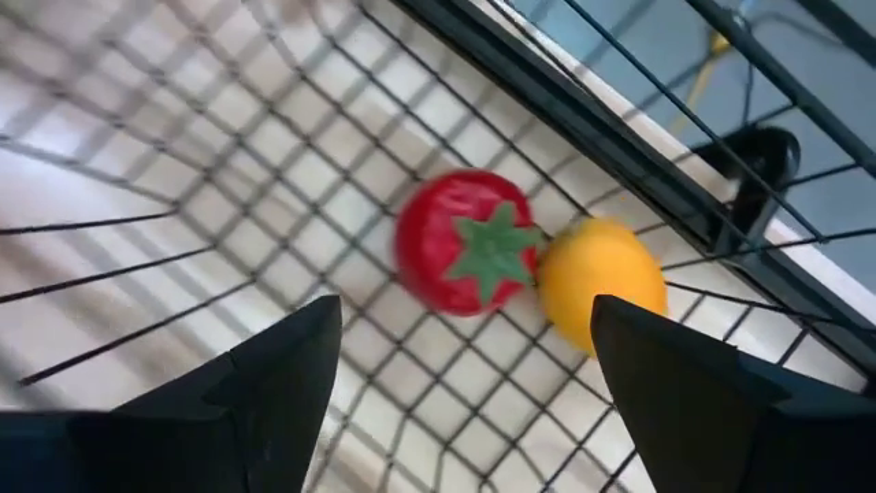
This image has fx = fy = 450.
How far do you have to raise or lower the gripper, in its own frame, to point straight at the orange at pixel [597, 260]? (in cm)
2.3 down

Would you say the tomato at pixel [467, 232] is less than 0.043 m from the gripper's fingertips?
No

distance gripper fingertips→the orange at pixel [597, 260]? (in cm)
11.2

